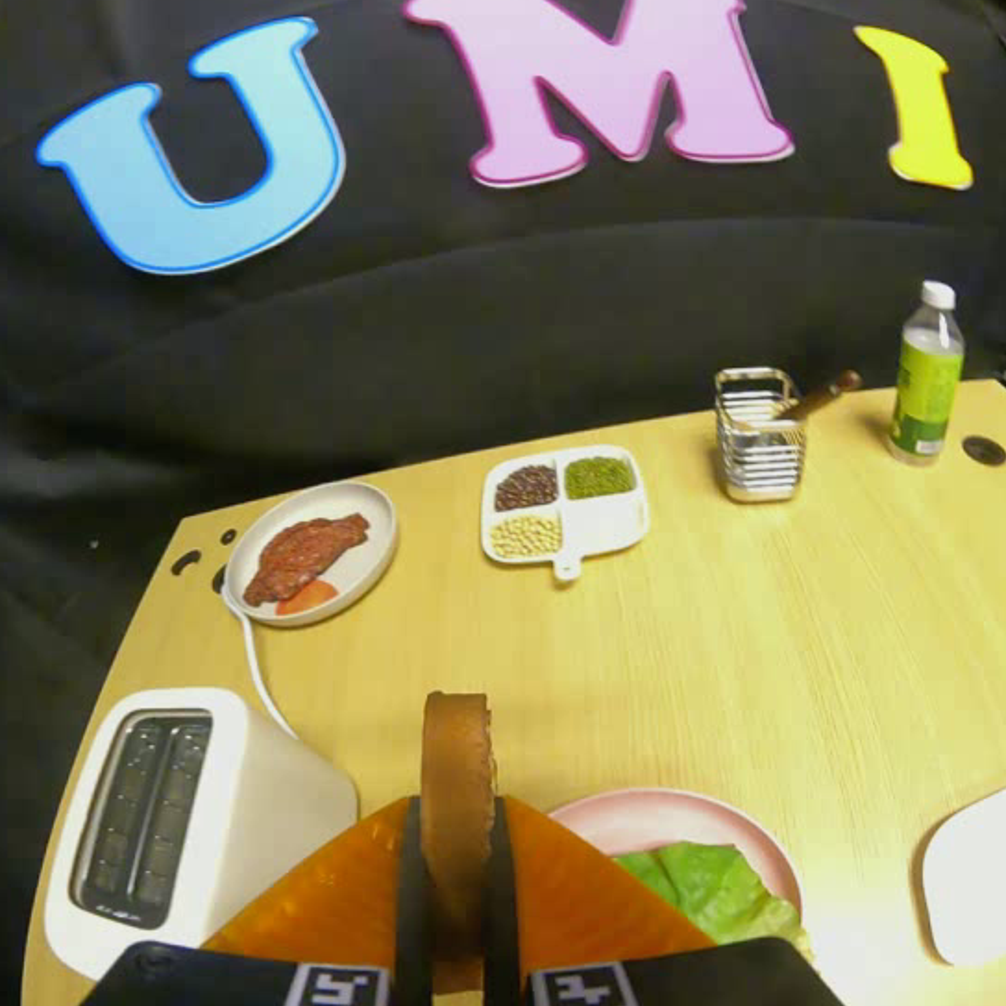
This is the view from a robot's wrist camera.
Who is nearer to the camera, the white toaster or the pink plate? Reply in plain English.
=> It looks like the white toaster is nearer.
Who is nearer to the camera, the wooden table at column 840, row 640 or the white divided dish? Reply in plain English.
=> It looks like the wooden table is nearer.
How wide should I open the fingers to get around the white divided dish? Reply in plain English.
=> Something like 16.3cm.
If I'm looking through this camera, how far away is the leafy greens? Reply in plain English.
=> Around 27.2cm.
